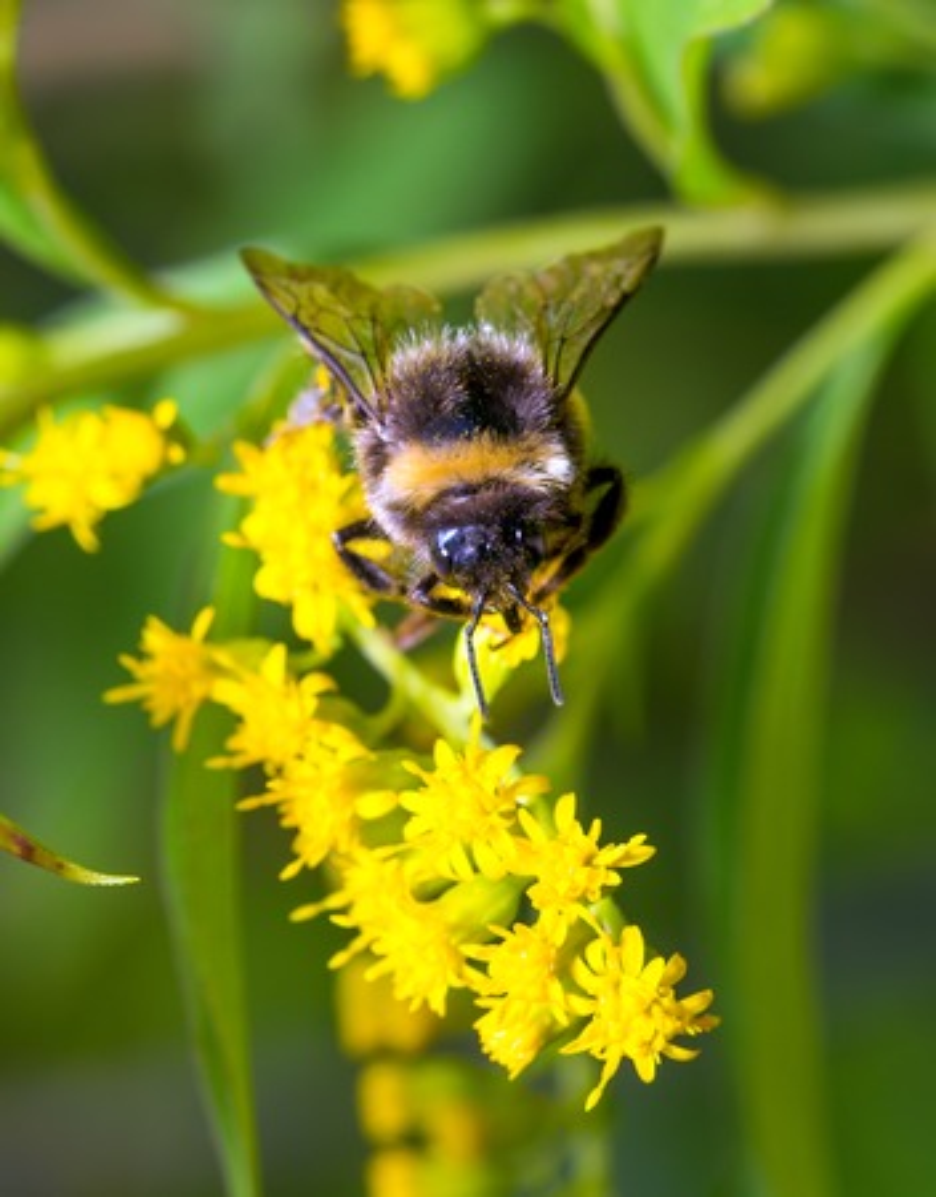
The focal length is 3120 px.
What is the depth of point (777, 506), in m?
0.094
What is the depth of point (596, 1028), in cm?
6.9
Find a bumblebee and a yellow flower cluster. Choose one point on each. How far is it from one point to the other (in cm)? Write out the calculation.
Bumblebee: at (471, 426), depth ≈ 7.3 cm
Yellow flower cluster: at (440, 863), depth ≈ 7.0 cm
Offset across the image ≈ 1.0 cm
Depth offset = 7.3 - 7.0 = 0.3 cm
Distance = √(offset across the image² + depth offset²) = √(1.0² + 0.3²) = 1.0 cm
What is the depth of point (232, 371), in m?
0.090
